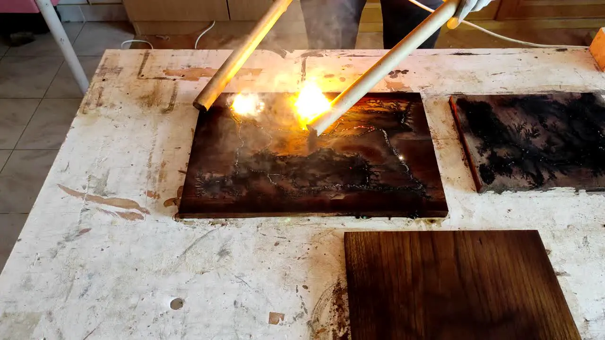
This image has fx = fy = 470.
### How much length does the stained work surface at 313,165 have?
~368 millimetres

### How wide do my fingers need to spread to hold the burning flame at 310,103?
~56 millimetres

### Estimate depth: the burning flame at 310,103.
~779 millimetres

